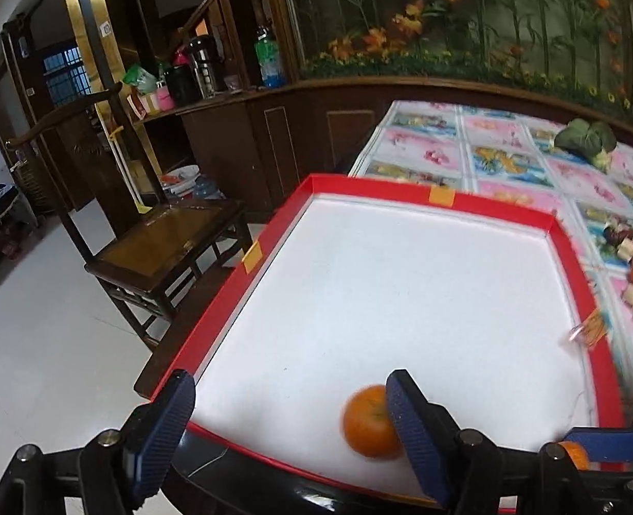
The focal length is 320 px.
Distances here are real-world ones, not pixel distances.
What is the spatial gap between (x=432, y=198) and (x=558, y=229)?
0.431ft

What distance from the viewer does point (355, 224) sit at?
11.22 inches

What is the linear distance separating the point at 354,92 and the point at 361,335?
135.4cm

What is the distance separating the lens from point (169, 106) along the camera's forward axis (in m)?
1.461

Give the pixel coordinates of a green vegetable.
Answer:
[583, 138]

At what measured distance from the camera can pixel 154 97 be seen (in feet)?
4.778

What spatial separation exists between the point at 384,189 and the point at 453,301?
0.136 meters

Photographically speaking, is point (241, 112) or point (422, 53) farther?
point (241, 112)

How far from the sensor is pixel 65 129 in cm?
70.2

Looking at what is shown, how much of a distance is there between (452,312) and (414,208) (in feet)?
0.415

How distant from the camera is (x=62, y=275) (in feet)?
5.694

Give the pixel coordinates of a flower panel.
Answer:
(474, 6)

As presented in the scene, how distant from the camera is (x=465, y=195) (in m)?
0.281

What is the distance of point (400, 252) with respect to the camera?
0.252 metres

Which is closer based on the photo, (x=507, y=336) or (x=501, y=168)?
(x=507, y=336)

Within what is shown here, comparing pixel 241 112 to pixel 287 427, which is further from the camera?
pixel 241 112

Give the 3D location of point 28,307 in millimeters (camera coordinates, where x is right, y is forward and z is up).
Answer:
(-2011, 1519, -289)

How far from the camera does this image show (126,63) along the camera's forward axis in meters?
1.401

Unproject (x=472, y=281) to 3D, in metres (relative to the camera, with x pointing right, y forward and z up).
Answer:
(0.120, 0.221, -0.016)
